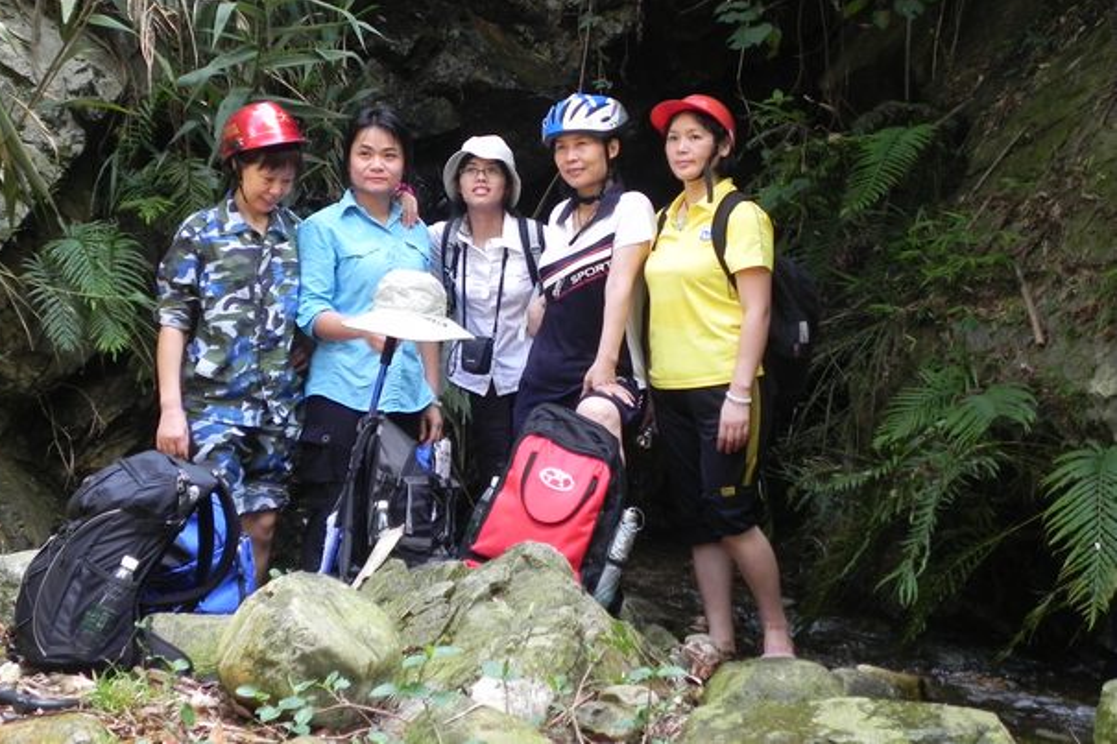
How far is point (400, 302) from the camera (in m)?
4.905
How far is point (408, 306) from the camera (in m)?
4.905
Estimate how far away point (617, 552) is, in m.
4.800
